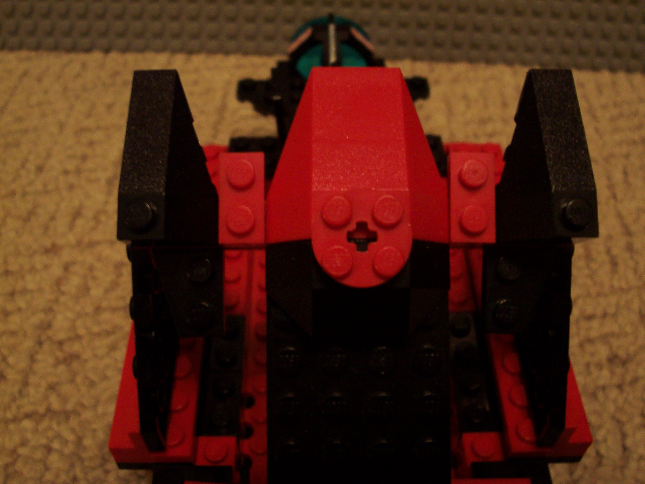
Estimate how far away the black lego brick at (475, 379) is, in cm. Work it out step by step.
Edges: (462, 313), (479, 431)
Physical size ≈ 2.8 cm
Size in pixels = sqrt((479 - 462)^2 + (431 - 313)^2) = 119 px
Focal length ≈ 690 px
Depth = focal length * physical size / size in pixels = 690 * 2.8 / 119 = 16.2 cm
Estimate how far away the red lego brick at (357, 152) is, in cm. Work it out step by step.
Edges: (266, 204), (448, 204)
Physical size ≈ 3.1 cm
Size in pixels = 448 - 266 = 182 px
Depth = focal length * physical size / size in pixels = 690 * 3.1 / 182 = 11.8 cm
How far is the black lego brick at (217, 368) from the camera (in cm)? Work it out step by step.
Edges: (226, 316), (217, 435)
Physical size ≈ 2.8 cm
Size in pixels = sqrt((226 - 217)^2 + (435 - 316)^2) = 119 px
Depth = focal length * physical size / size in pixels = 690 * 2.8 / 119 = 16.2 cm
